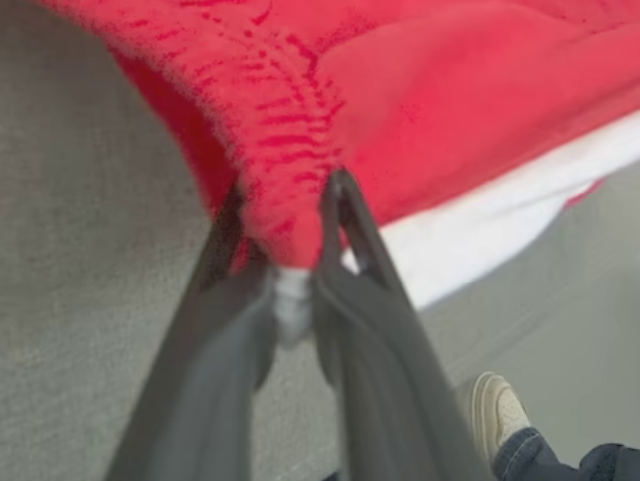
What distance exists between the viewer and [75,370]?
0.525 ft

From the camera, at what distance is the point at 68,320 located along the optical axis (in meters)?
0.16

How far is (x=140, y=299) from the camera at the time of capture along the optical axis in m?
0.17

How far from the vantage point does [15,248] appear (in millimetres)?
152

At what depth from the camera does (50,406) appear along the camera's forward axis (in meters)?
0.16

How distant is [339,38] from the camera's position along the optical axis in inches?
7.78

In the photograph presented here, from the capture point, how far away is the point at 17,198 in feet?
0.50
